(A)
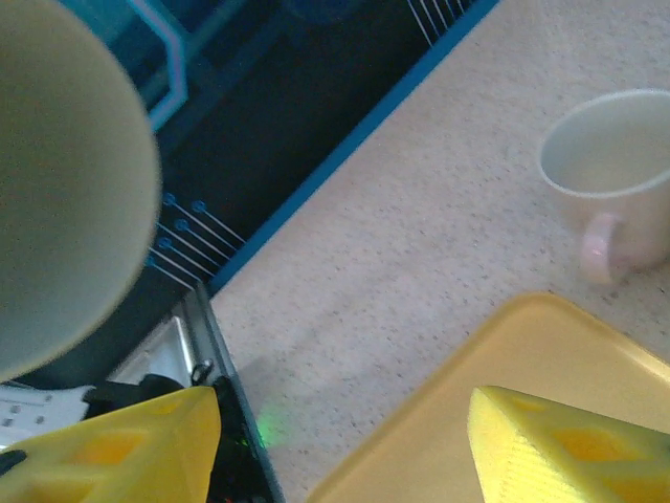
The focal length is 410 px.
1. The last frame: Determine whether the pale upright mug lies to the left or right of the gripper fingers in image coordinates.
right
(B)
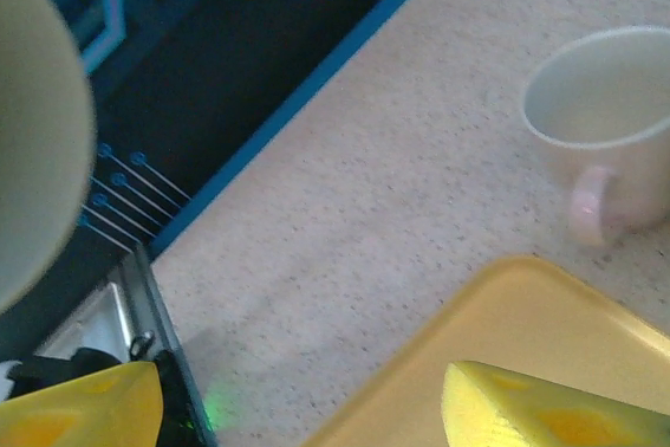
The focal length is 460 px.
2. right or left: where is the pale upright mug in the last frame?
right
